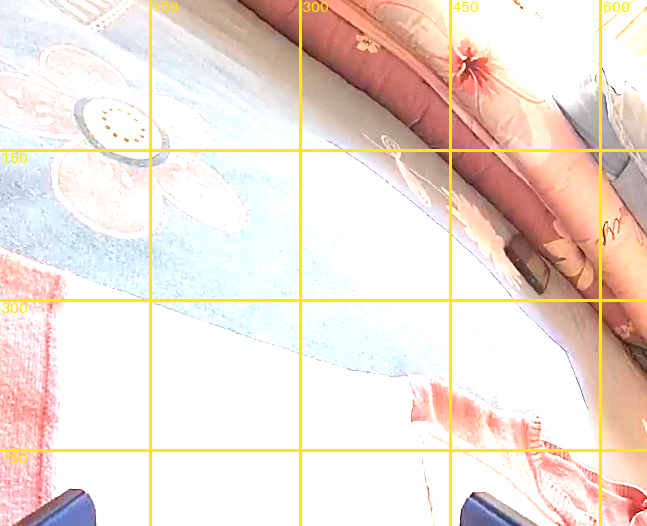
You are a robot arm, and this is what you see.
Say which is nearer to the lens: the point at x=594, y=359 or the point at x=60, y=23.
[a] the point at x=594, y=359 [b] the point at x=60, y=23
b

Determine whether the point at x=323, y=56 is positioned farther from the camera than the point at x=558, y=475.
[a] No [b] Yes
b

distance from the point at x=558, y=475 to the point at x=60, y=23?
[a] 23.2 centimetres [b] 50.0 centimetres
b

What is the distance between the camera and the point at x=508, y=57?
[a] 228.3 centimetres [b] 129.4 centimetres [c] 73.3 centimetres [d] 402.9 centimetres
c

